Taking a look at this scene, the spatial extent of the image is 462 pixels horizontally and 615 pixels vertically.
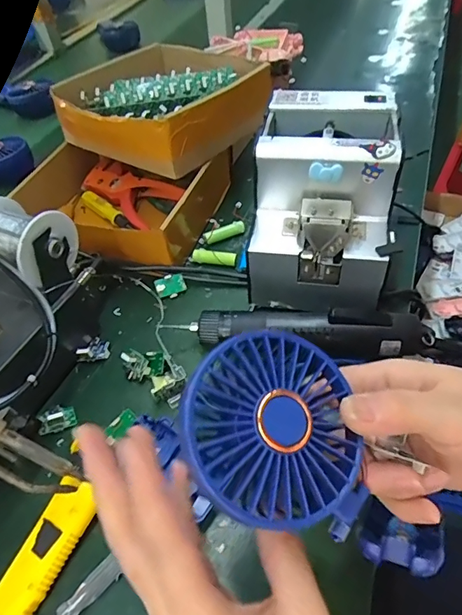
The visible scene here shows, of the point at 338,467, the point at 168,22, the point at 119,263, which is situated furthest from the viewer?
the point at 168,22

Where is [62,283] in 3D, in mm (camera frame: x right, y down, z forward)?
(-146, -21, 387)

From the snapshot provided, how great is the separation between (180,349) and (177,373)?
0.029 meters

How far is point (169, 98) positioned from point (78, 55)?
0.713 m

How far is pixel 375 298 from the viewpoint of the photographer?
0.406 metres

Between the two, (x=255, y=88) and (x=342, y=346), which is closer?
(x=342, y=346)

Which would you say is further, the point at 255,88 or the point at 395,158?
the point at 255,88

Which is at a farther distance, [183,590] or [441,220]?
[441,220]

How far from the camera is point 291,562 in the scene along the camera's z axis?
0.702ft

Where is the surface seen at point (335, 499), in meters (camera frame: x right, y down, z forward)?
(0.047, 0.086, 0.199)

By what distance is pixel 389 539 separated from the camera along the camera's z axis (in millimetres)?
247

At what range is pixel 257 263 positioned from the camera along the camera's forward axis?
0.408 metres

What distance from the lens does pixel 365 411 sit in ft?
0.689

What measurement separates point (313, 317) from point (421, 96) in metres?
0.521

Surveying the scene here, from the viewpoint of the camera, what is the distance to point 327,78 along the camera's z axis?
3.551ft

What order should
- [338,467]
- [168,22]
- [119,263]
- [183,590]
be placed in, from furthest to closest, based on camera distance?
[168,22] → [119,263] → [338,467] → [183,590]

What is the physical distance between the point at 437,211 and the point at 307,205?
71.5cm

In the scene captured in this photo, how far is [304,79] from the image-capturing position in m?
1.063

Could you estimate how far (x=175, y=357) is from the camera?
429 mm

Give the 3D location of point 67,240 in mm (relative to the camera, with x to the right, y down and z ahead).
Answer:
(-142, -58, 387)

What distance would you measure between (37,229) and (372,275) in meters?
0.282

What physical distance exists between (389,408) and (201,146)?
38.4 cm

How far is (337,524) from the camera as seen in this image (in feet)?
0.698
